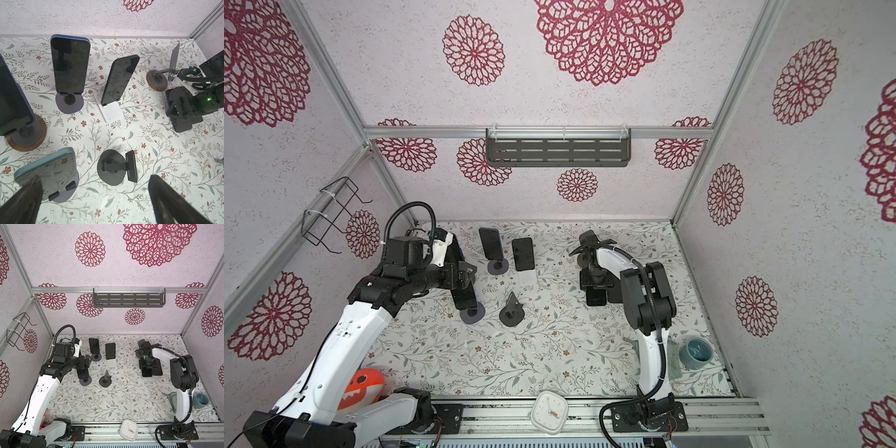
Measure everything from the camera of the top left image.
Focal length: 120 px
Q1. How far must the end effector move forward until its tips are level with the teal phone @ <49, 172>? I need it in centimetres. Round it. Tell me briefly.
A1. Along the tool axis, the teal phone @ <49, 172> sits beyond the tool tip by 5 cm.

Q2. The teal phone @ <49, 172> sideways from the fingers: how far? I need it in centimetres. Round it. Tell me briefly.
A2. Taken left-right from the claw, the teal phone @ <49, 172> is located 6 cm to the left.

